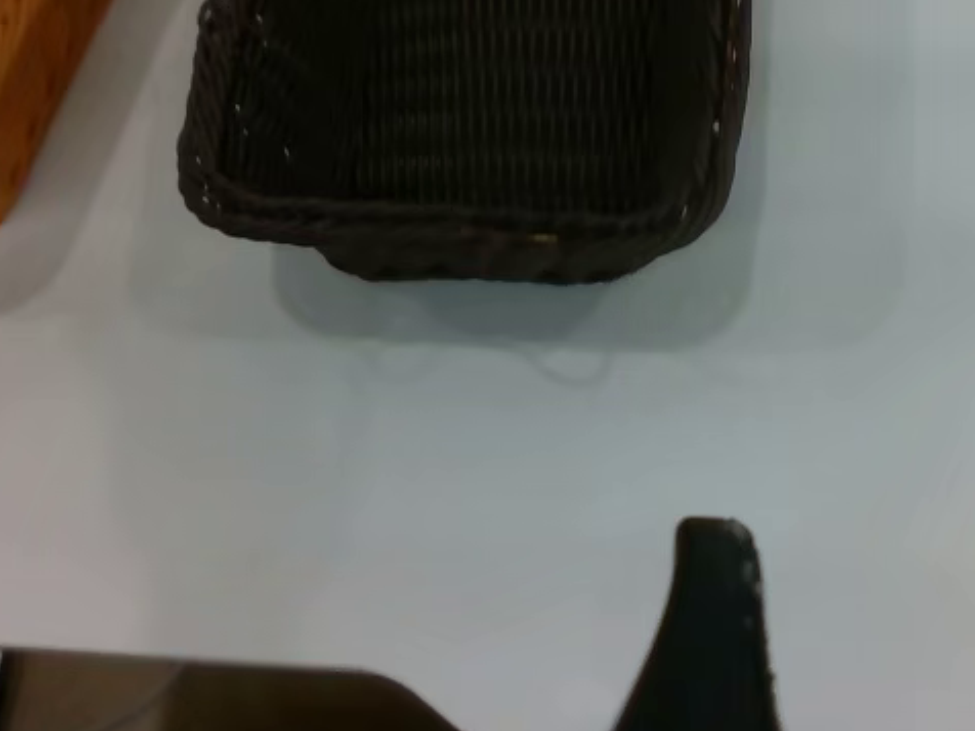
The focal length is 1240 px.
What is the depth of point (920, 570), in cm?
44.7
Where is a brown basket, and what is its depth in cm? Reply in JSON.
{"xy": [472, 54], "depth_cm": 55.6}
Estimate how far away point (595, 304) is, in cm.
50.4
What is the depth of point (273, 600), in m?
0.471
